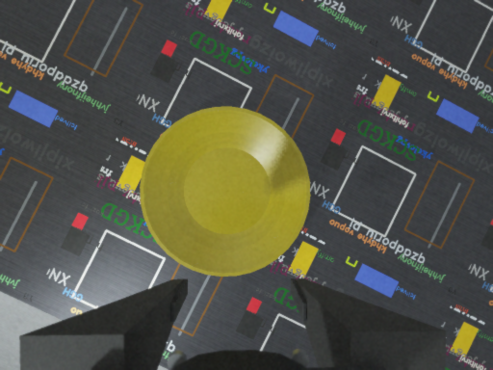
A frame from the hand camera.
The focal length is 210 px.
Aim at the plate seen at 224,191 image vertical direction = up
the plate seen at 224,191 side-to-side offset from the gripper axis (cm) = 1.4 to the left
end effector tip to the spot at 381,19 distance (cm) = 27.1
lateral move to align with the spot at 134,82 (cm) = 9.8 to the left
the spot at 465,144 sideways distance from gripper (cm) = 22.2 to the right
measured depth of the spot at 465,144 (cm) = 20.8
the plate seen at 224,191 camera distance (cm) = 19.5
